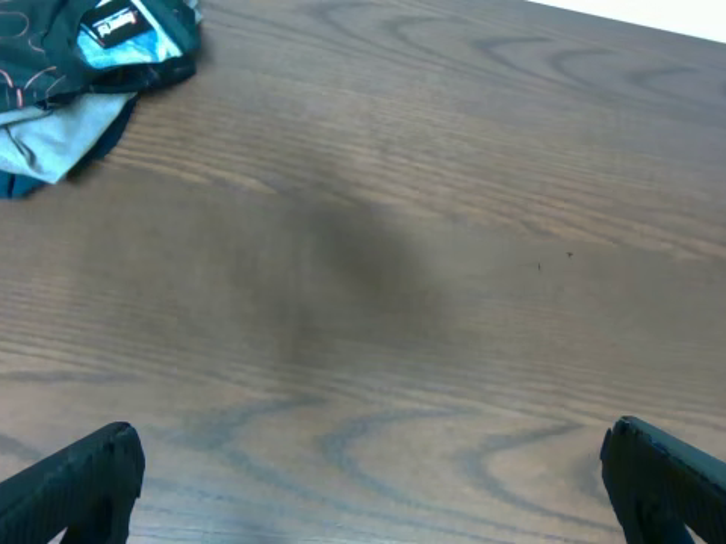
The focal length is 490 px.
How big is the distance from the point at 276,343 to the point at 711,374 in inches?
15.70

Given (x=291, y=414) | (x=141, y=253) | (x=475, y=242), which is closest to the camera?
(x=291, y=414)

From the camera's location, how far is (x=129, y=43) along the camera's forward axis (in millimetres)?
404

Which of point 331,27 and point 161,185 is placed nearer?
point 161,185

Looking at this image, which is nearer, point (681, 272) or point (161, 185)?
point (161, 185)

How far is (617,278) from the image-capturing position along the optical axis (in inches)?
18.63

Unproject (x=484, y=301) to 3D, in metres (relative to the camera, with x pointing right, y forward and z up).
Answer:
(0.110, 0.443, -0.027)

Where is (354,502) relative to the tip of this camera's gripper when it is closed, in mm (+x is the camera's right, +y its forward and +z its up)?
(-7, 267, -137)

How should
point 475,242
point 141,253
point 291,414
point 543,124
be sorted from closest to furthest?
1. point 291,414
2. point 141,253
3. point 475,242
4. point 543,124

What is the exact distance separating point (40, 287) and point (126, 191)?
4.20 inches

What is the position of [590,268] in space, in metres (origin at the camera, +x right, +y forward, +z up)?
(0.223, 0.474, 0.004)

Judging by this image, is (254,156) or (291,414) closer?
(291,414)

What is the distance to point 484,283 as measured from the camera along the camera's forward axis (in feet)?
1.480

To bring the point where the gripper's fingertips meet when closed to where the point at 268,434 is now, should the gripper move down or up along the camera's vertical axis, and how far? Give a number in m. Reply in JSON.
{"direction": "down", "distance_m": 0.089}

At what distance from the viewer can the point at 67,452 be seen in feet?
0.255

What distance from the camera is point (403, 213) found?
0.469m

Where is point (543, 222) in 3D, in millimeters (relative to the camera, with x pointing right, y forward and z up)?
(181, 488, 49)

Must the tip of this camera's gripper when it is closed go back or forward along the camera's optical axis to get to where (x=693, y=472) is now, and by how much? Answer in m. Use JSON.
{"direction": "back", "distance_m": 0.025}

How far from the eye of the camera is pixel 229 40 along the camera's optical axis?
528mm

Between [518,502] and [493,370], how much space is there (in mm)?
103

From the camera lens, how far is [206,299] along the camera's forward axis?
0.409m

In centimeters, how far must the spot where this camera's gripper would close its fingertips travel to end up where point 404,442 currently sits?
30.7

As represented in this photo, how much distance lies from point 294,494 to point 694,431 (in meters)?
0.348

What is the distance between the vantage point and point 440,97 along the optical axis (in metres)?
0.537

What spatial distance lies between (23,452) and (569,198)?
521 mm

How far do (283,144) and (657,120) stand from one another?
0.440 metres

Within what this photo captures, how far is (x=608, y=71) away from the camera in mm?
593
